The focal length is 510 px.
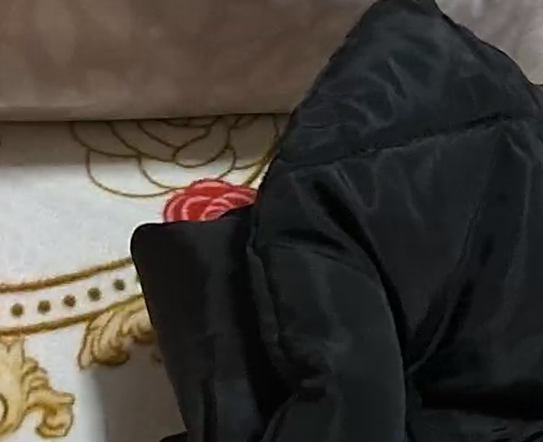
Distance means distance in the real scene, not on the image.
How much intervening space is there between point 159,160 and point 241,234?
0.126m

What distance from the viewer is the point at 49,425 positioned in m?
0.143

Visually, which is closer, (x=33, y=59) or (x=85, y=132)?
(x=33, y=59)

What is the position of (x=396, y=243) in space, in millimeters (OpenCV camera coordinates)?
(28, 5, 111)

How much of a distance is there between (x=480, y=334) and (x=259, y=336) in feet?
0.204

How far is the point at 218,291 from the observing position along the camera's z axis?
0.352ft

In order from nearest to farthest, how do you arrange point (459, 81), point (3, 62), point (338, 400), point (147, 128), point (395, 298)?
1. point (338, 400)
2. point (395, 298)
3. point (459, 81)
4. point (3, 62)
5. point (147, 128)

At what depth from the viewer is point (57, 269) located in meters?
0.178

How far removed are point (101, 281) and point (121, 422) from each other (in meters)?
0.054

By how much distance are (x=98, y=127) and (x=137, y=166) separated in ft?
0.097

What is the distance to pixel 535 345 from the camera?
127 millimetres

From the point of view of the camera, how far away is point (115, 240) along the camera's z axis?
0.638ft

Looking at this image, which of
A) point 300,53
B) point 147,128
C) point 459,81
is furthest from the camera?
point 147,128

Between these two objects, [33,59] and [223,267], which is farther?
[33,59]

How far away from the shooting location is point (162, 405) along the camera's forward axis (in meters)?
0.162

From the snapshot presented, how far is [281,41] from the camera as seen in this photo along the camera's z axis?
19.8 centimetres

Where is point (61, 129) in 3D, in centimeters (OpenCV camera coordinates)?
(-9.8, -4.3, 21.8)

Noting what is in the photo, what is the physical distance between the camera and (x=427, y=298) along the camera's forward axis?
4.39 inches

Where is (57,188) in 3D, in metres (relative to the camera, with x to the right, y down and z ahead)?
(-0.090, -0.014, 0.199)

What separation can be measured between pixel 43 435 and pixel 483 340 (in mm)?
137

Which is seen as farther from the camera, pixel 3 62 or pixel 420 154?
pixel 3 62

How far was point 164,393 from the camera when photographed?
0.165 m

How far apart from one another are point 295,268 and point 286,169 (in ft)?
0.082
